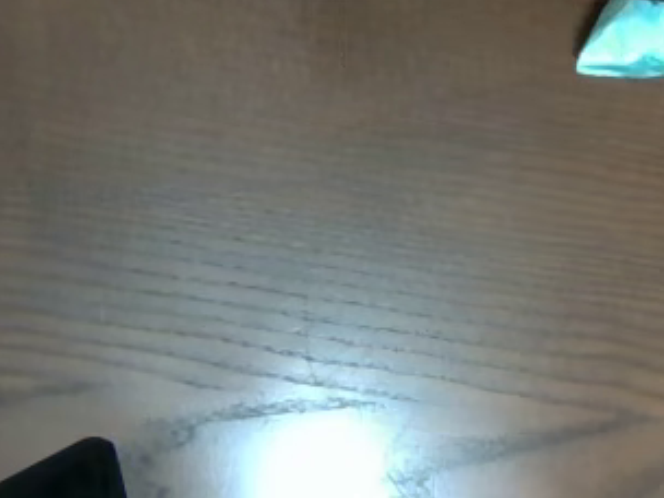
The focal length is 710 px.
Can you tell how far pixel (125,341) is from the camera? 28.6 centimetres
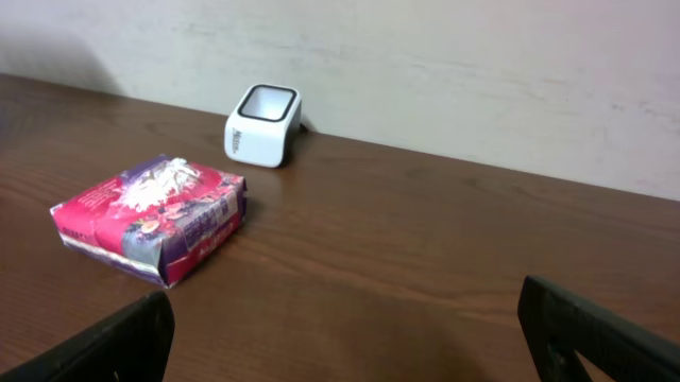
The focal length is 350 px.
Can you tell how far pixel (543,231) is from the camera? 43.4 centimetres
